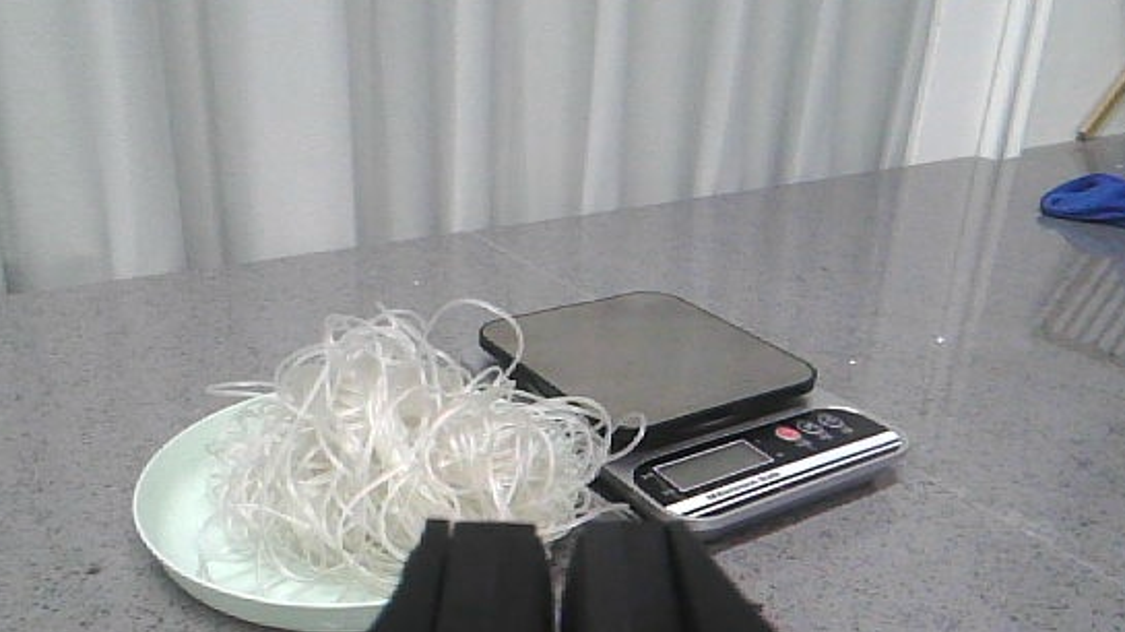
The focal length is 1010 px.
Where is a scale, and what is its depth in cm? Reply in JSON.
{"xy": [742, 443], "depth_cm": 47.0}
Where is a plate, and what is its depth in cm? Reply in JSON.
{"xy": [174, 504], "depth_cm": 43.0}
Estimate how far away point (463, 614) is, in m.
0.094
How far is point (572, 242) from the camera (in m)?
0.841
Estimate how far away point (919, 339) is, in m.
0.663
